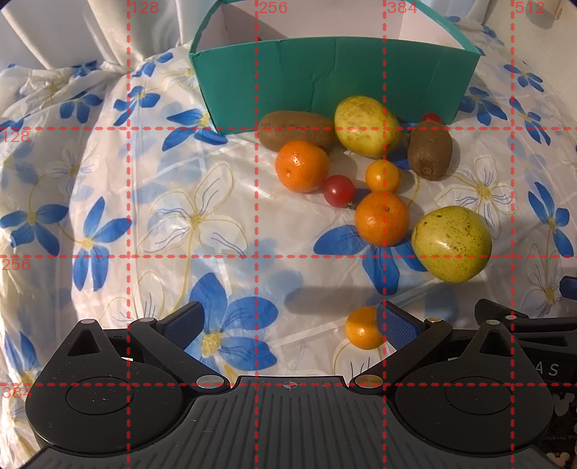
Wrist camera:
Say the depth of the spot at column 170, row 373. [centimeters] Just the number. 6
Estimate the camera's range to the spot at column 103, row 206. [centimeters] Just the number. 25
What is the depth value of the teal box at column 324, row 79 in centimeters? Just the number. 22
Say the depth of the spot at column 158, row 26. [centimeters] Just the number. 32
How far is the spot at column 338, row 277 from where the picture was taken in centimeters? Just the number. 21
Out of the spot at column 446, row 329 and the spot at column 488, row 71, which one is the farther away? spot at column 488, row 71
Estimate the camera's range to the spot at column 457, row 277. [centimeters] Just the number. 17
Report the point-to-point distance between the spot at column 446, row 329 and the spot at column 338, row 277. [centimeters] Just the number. 13
